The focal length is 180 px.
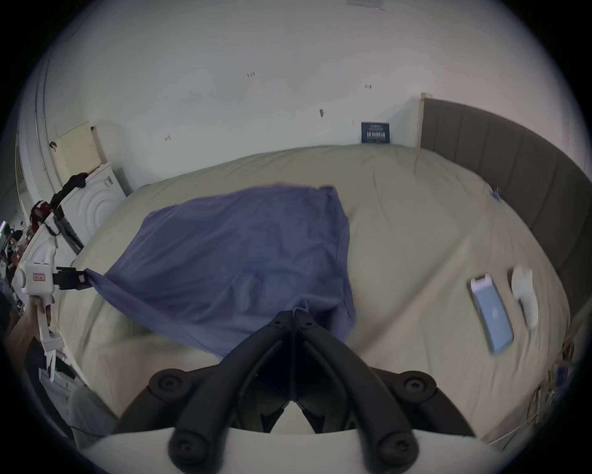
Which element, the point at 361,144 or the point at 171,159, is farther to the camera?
the point at 171,159

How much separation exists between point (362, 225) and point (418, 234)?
0.384ft

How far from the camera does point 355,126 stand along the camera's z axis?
818 millimetres

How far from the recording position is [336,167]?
56.2 centimetres

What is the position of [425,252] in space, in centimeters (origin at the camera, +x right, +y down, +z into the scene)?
(22.9, 2.7, 25.5)

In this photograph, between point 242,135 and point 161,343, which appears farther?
point 242,135

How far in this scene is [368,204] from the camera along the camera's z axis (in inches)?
14.86

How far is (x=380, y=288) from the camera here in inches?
9.05

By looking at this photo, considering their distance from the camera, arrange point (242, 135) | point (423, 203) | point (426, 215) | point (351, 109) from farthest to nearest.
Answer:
1. point (242, 135)
2. point (351, 109)
3. point (423, 203)
4. point (426, 215)

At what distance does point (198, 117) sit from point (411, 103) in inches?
48.91

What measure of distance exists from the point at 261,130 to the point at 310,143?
286 mm

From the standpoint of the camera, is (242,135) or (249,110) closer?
(249,110)

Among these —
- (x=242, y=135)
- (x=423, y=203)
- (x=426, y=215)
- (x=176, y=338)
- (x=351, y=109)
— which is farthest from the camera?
(x=242, y=135)

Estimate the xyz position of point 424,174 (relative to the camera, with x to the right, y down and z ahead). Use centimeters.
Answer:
(43.0, -21.0, 46.0)

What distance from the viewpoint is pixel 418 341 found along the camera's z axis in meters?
0.163

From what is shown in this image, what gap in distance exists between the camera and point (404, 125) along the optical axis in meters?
0.772

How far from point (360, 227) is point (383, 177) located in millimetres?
252

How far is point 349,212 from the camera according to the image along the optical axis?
36.4cm

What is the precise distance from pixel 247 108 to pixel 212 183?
504 mm

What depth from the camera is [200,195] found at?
560 mm

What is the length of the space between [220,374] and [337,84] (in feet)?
3.523

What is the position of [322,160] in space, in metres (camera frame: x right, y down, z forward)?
(0.104, -0.297, 0.632)

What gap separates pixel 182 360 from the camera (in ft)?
0.574
